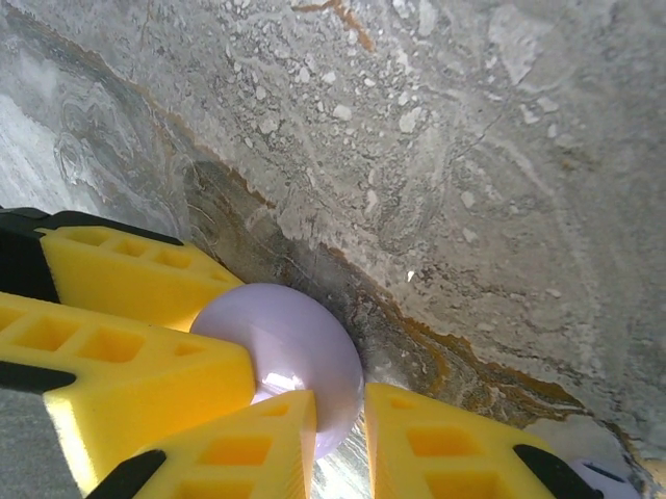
### I'm trying to figure out if pixel (142,346) or pixel (173,248) is closer to the camera. Which?
Pixel (142,346) is nearer.

### For this photo, is pixel (374,321) or pixel (445,160) closer to the camera?
It's pixel (445,160).

### Could you estimate how far pixel (479,373) is from the camera?
8.5 centimeters from the camera.

### Check whether pixel (408,103) lies at a greater depth than pixel (35,291). Write 1 for yes and 0 for no.
0

### Give me the direct distance from pixel (142,346) to pixel (445,160).
The distance is about 7.2 centimeters.

